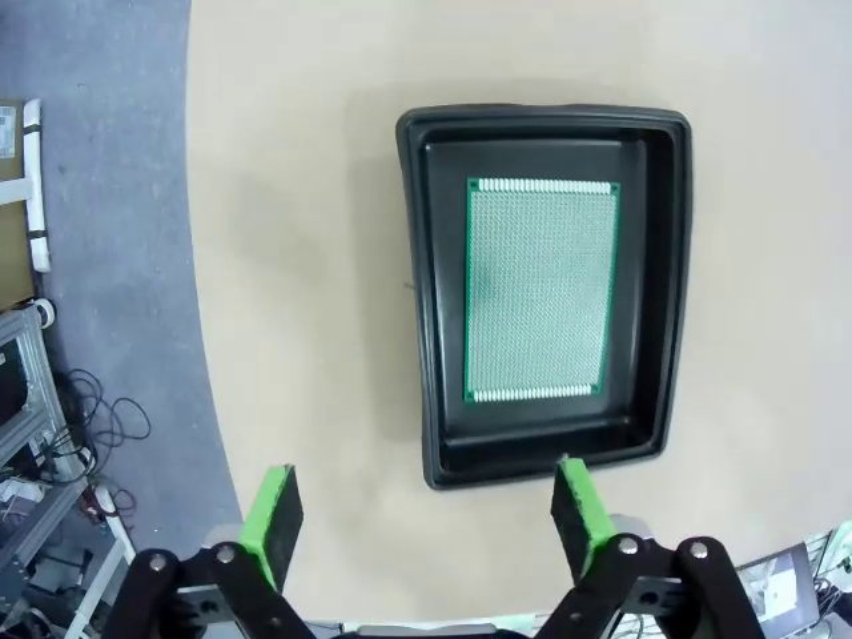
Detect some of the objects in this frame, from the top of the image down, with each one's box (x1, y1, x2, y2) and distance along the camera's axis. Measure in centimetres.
- black plastic tray: [397, 105, 691, 487], 21.5 cm
- green perforated circuit board: [465, 178, 619, 402], 23.6 cm
- black cable: [0, 369, 152, 519], 122.5 cm

